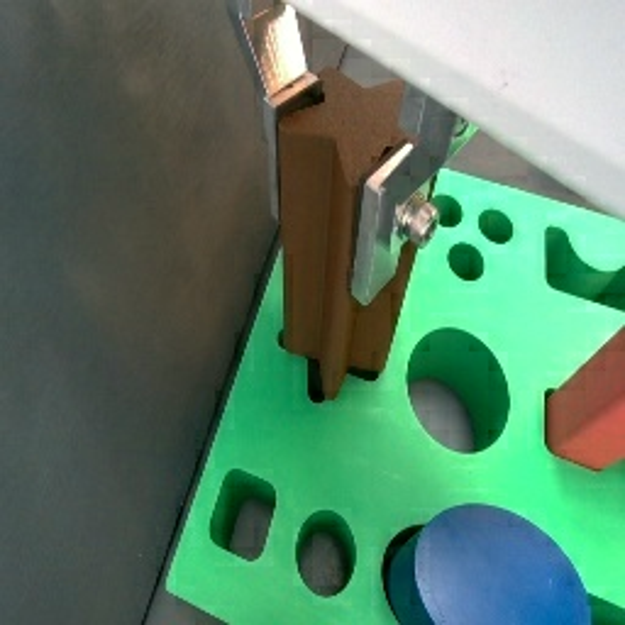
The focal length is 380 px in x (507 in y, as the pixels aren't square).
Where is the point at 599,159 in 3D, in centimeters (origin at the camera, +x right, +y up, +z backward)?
(4.8, 1.9, -6.2)

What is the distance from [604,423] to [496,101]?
13.8cm

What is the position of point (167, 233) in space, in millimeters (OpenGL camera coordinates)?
(-84, 37, -232)

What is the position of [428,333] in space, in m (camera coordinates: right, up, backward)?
(0.068, -0.008, -0.212)

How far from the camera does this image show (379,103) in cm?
13.7

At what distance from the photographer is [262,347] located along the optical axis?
0.211 meters

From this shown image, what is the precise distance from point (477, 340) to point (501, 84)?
0.160 meters

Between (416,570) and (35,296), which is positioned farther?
(35,296)

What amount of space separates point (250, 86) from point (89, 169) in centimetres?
13.8

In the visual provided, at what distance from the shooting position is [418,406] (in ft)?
0.788

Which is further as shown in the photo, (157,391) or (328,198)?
(157,391)

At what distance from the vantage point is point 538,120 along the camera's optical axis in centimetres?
6.6

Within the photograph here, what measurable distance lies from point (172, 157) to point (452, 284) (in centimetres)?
18.2

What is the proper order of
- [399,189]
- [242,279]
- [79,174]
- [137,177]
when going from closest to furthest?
[399,189]
[79,174]
[137,177]
[242,279]

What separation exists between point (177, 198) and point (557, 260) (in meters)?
0.247

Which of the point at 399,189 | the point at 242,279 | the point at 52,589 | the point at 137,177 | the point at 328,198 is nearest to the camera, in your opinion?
the point at 399,189

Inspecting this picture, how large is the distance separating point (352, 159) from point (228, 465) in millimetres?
123

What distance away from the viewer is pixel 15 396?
0.560 feet

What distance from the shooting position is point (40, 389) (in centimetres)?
17.8

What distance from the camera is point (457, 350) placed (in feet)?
0.730

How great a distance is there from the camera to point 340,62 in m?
0.392

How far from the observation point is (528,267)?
228 mm

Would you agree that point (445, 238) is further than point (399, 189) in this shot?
Yes
